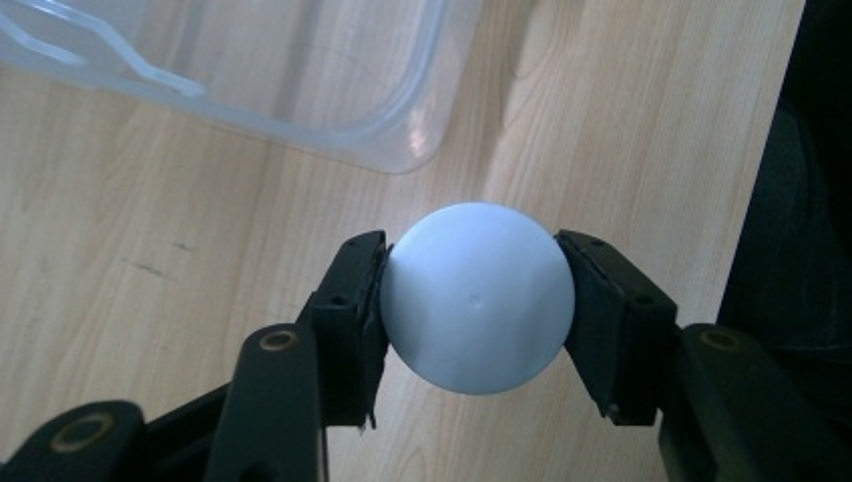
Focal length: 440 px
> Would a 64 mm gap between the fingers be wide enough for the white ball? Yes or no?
yes
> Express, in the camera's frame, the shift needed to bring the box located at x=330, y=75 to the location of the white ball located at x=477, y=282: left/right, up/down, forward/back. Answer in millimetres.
66 to the right, 104 down and 166 back
